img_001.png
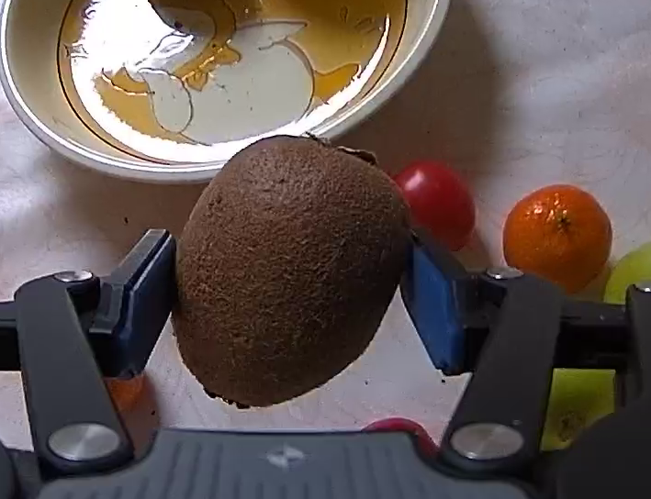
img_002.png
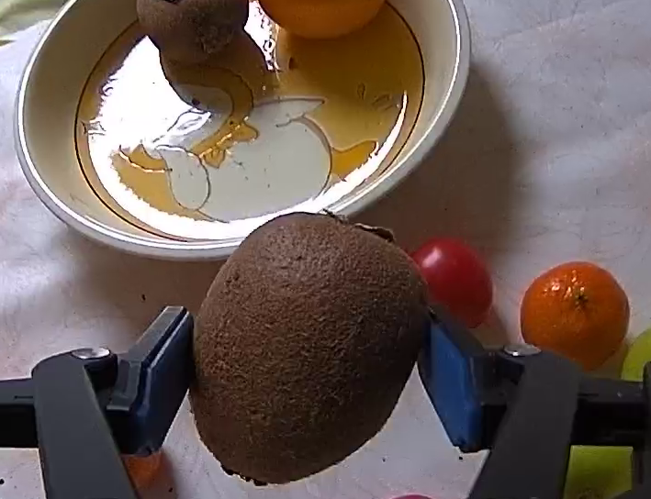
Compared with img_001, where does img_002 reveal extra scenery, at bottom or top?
top
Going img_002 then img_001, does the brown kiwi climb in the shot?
yes
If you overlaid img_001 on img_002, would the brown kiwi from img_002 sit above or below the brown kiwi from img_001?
below
